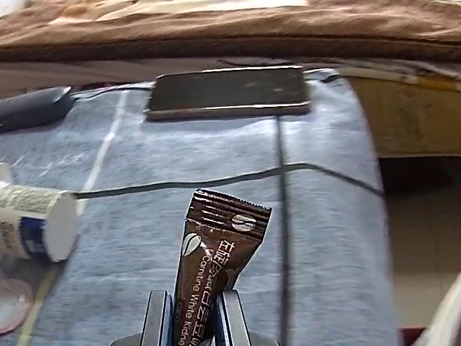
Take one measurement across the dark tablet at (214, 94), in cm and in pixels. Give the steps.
Real size ~ 15.9 cm
Opposite edges: (148, 98), (308, 89)
Size in pixels = sqrt((308 - 148)**2 + (98 - 89)**2) = 160 px
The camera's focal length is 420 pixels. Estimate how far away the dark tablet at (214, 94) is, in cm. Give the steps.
Depth = focal length * real size / size in pixels = 420 * 15.9 / 160 = 41.7 cm
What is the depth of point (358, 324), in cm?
19.4
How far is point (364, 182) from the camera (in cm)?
28.6
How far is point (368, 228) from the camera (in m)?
0.253
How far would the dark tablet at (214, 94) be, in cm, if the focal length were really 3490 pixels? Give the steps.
Depth = focal length * real size / size in pixels = 3490 * 15.9 / 160 = 346.8 cm
